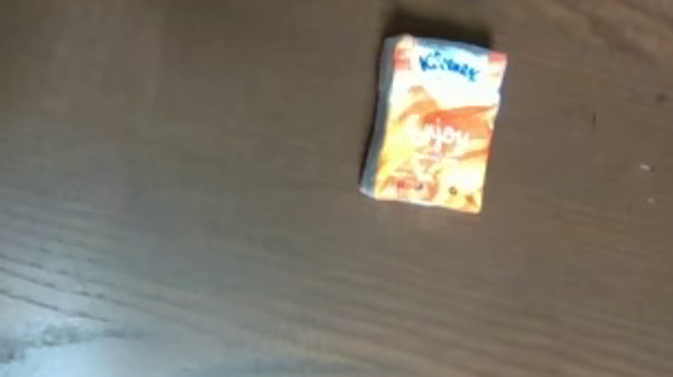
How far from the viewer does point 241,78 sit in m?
0.326

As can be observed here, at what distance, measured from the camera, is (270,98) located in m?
0.330

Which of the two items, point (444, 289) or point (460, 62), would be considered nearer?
point (460, 62)

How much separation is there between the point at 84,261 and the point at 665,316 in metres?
0.299

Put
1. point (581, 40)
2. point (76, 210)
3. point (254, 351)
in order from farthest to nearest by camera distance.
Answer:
point (581, 40), point (254, 351), point (76, 210)

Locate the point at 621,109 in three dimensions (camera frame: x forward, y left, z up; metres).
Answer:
(0.375, -0.142, 0.039)

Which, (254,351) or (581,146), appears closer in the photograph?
(254,351)

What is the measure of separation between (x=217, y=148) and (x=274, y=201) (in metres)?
0.036

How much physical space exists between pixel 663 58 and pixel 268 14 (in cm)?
20.2

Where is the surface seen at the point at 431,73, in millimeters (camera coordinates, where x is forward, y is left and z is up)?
(315, -40, 49)

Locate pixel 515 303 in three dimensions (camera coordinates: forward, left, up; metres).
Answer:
(0.369, -0.089, -0.058)

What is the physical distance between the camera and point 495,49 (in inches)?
13.99

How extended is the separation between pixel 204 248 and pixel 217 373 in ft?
0.200

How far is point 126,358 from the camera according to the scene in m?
0.322

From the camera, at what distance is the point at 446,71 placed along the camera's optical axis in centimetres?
31.7

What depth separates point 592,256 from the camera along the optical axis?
377mm

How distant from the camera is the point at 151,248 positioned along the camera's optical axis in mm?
322

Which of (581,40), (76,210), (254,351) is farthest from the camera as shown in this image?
(581,40)

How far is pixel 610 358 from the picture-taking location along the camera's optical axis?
0.384 m

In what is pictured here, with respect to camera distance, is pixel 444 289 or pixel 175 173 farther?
pixel 444 289

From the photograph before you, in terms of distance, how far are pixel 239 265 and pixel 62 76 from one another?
11.6cm

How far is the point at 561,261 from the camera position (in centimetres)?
37.3

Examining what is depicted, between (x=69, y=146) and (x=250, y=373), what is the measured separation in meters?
0.135
